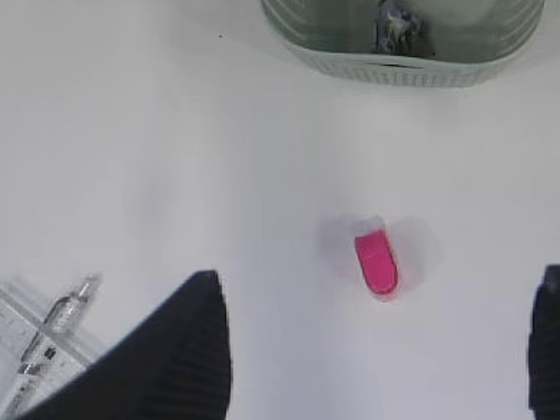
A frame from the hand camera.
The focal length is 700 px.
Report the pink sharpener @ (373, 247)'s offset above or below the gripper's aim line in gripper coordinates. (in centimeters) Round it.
down by 15 cm
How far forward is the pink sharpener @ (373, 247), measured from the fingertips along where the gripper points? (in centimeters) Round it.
23 cm
